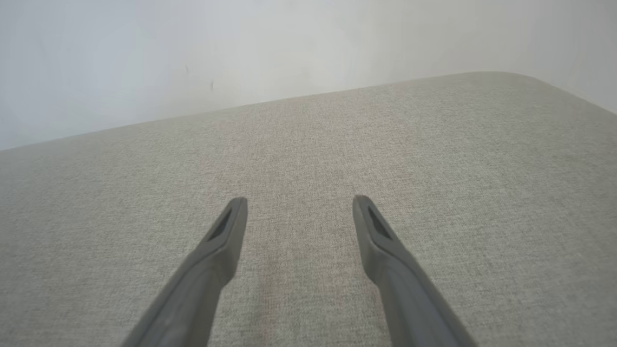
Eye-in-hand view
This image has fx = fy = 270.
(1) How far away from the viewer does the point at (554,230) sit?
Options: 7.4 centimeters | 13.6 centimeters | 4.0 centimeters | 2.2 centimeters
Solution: 13.6 centimeters
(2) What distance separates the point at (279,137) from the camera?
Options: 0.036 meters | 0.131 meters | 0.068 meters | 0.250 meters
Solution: 0.250 meters
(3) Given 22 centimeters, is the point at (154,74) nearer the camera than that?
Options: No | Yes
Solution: No
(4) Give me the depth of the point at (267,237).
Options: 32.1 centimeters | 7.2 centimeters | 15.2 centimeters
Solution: 15.2 centimeters
